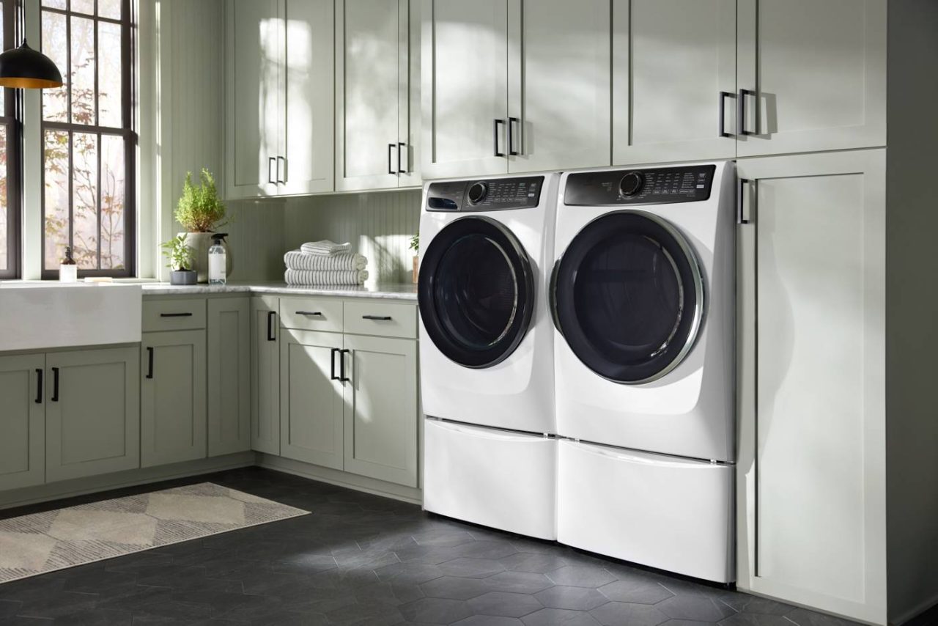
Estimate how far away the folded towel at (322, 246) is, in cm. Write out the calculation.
Endpoints: (299, 247), (351, 247)
True size ~ 25.0 cm
Size in pixels = 351 - 299 = 52 px
Focal length ~ 930 px
Distance = focal length * true size / size in pixels = 930 * 25.0 / 52 = 447.1 cm
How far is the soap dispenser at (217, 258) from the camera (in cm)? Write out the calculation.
Endpoints: (217, 233), (217, 284)
True size ~ 25.4 cm
Size in pixels = 284 - 233 = 51 px
Distance = focal length * true size / size in pixels = 930 * 25.4 / 51 = 463.2 cm
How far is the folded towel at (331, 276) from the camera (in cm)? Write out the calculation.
Endpoints: (284, 277), (367, 278)
True size ~ 40.0 cm
Size in pixels = sqrt((367 - 284)**2 + (278 - 277)**2) = 83 px
Distance = focal length * true size / size in pixels = 930 * 40.0 / 83 = 448.2 cm
